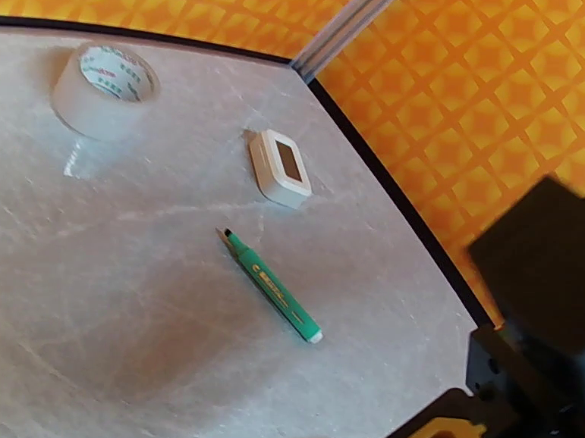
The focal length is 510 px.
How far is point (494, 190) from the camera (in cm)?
74.3
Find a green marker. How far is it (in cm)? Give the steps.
Pixel: (275, 295)
Endpoints: (223, 230), (317, 341)
Size in pixels = sqrt((317 - 223)^2 + (341 - 230)^2) = 145 px
Physical size ≈ 12.4 cm
Depth = focal length * physical size / size in pixels = 510 * 12.4 / 145 = 43.6 cm
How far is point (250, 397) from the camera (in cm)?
36.0
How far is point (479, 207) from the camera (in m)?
0.76
